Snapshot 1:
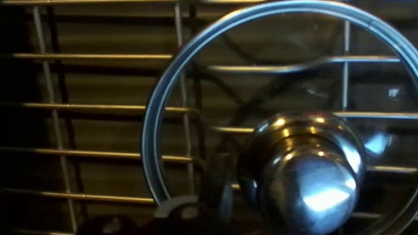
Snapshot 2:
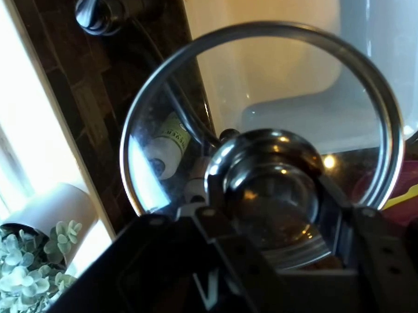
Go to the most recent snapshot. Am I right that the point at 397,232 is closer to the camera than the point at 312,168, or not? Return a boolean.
True
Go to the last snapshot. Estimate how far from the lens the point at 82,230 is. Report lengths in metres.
Estimated at 0.459 m.
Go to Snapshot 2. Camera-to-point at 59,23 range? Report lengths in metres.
I'd say 0.480 m.
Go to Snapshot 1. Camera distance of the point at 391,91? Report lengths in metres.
Its depth is about 0.235 m.
